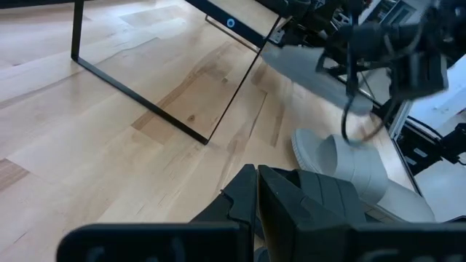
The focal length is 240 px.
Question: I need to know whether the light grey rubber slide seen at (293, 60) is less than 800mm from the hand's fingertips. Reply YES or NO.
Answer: YES

